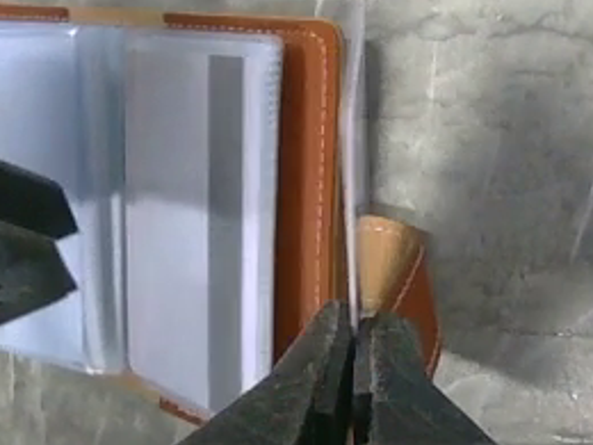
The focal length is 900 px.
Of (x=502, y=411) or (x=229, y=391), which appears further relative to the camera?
(x=229, y=391)

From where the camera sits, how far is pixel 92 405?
277mm

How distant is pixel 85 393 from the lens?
278mm

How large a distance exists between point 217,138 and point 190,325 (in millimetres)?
48

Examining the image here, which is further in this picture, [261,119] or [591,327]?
[261,119]

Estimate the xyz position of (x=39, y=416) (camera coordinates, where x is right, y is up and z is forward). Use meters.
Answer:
(-0.081, -0.062, 0.295)

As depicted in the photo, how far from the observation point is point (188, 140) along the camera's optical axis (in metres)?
0.216

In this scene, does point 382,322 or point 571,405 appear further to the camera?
point 571,405

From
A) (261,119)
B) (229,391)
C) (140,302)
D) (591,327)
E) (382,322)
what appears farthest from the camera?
(140,302)

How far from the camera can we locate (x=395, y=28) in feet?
0.635

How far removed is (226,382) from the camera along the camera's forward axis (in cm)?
21.7

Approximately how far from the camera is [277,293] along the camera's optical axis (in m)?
0.206

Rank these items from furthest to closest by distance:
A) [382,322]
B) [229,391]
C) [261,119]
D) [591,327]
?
[229,391], [261,119], [591,327], [382,322]

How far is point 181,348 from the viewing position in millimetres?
229

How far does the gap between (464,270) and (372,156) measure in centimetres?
3.3

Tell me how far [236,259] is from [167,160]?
0.107ft

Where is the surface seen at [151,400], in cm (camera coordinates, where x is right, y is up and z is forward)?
(-4.0, -5.0, 25.7)

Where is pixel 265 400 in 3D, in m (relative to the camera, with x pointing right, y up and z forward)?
(-0.003, -0.020, 0.103)

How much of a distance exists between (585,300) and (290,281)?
0.066 meters

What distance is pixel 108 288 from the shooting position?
0.807 feet

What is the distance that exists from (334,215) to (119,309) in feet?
0.255

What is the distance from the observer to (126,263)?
0.792 ft

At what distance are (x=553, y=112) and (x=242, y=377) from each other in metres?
0.094
